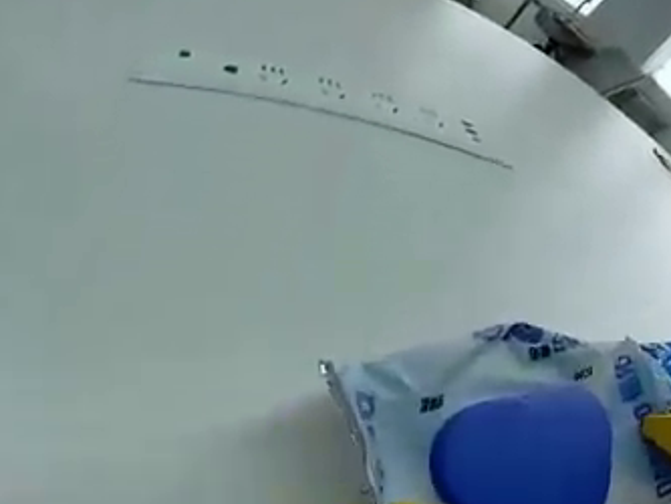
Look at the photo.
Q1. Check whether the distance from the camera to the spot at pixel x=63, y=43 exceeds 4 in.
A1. Yep.

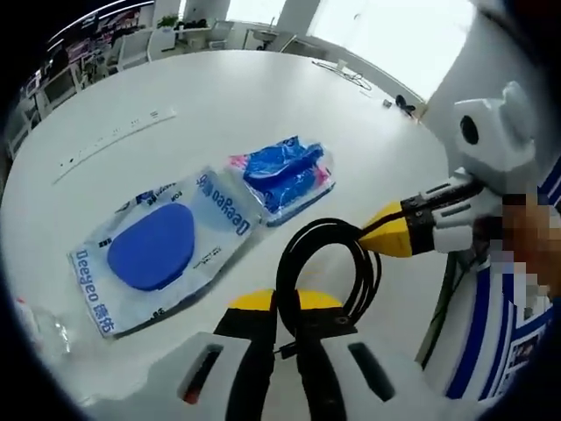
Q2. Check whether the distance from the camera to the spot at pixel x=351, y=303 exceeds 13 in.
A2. Nope.

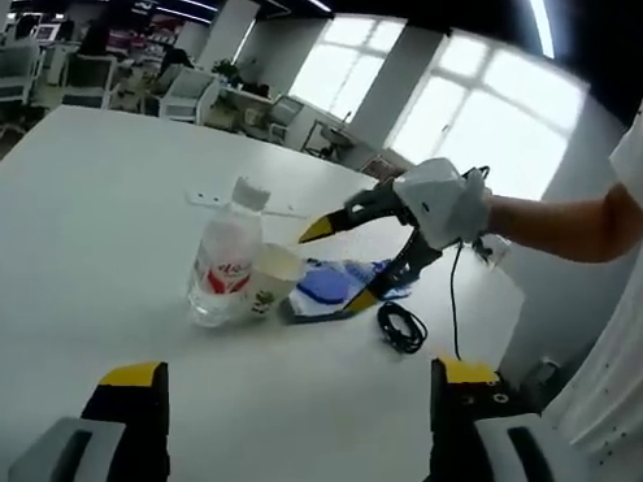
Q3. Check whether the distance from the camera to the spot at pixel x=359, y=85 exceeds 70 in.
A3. Yep.

